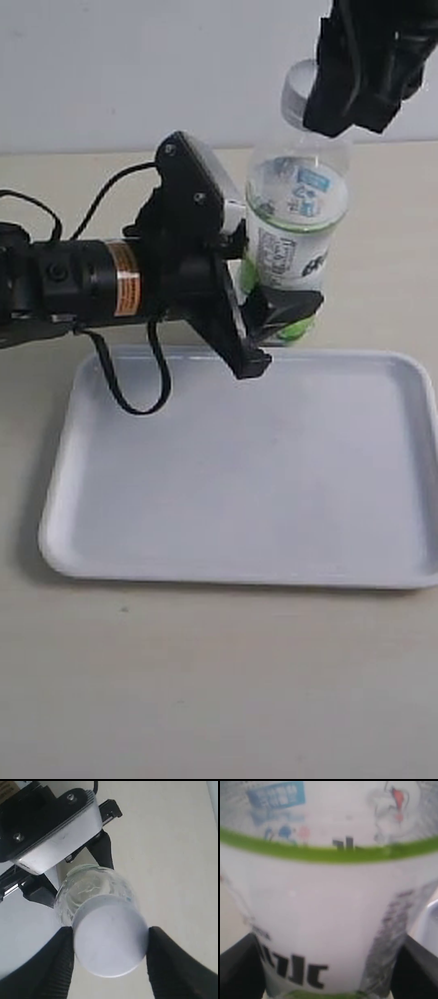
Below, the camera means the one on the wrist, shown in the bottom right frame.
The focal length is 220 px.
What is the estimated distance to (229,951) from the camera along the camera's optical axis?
8.8 cm

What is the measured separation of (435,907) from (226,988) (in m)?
0.165

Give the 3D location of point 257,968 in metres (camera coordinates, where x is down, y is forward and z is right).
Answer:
(0.032, 0.094, -0.029)

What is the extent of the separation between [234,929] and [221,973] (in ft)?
0.597

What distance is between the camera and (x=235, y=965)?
3.03 inches

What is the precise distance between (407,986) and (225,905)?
0.794ft

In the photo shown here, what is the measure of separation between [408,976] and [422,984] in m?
0.013

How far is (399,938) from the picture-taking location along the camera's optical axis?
10.0cm

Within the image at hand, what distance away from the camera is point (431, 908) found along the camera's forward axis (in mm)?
184

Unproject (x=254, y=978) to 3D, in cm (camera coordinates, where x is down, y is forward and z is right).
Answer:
(3.6, 9.2, -3.0)

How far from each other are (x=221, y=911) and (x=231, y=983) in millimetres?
219

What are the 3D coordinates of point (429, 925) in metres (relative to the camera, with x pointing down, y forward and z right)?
(0.027, 0.177, 0.078)

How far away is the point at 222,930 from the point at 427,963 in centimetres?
22.0

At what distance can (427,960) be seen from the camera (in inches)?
3.28

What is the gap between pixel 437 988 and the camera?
6.7 cm

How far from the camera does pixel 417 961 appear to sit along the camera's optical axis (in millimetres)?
82

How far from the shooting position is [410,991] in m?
0.088

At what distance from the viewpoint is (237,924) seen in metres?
0.245
